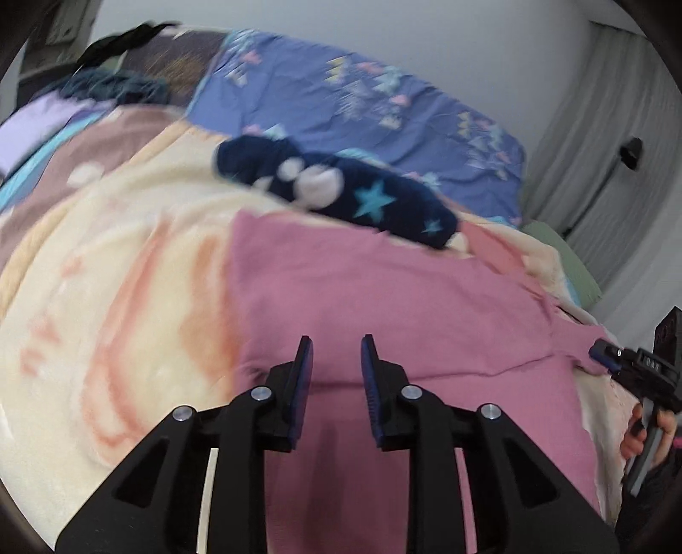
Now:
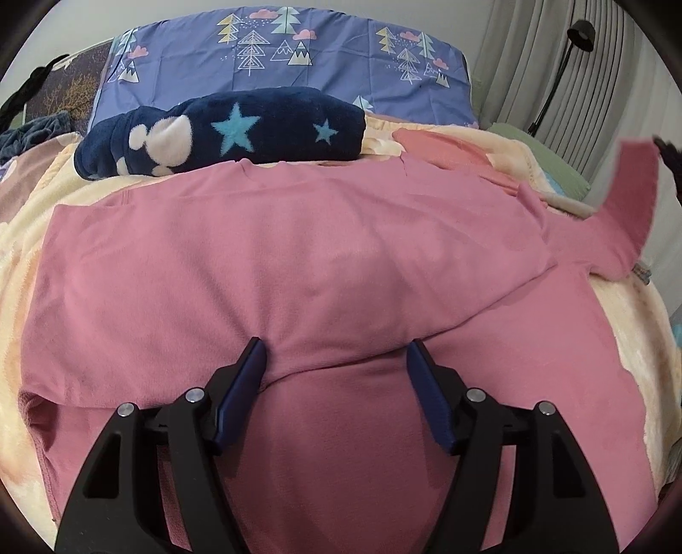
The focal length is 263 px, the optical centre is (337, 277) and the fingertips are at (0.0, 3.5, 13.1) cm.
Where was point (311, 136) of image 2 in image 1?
[424, 227]
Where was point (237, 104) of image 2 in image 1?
[381, 182]
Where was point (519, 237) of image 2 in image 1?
[534, 333]
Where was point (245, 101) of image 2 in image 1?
[387, 182]
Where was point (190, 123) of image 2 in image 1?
[343, 182]
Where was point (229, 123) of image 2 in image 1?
[370, 194]
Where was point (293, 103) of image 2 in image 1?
[418, 198]
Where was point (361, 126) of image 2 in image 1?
[456, 230]
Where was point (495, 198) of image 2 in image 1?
[525, 303]
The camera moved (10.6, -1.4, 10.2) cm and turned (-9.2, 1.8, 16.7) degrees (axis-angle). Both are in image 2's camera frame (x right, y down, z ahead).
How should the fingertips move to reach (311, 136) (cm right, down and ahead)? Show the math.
Same point in image 1: (424, 227)
Lens distortion: too large to triangulate
Estimated depth ≈ 24.5 cm
Right of the camera ≈ -2.7 cm
Down from the camera ≈ -14.8 cm
From the fingertips = (right, down, depth) - fingertips = (-2.7, -14.8, 24.5) - (0.0, 3.5, 13.1) = (-2.7, -18.3, 11.4) cm
Between the fingers? no
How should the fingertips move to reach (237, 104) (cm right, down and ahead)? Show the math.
Same point in image 1: (381, 182)
Lens distortion: too large to triangulate
Estimated depth ≈ 22.1 cm
Right of the camera ≈ -10.7 cm
Down from the camera ≈ -18.5 cm
From the fingertips = (right, down, depth) - fingertips = (-10.7, -18.5, 22.1) - (0.0, 3.5, 13.1) = (-10.7, -22.0, 9.0) cm
Between the fingers? no
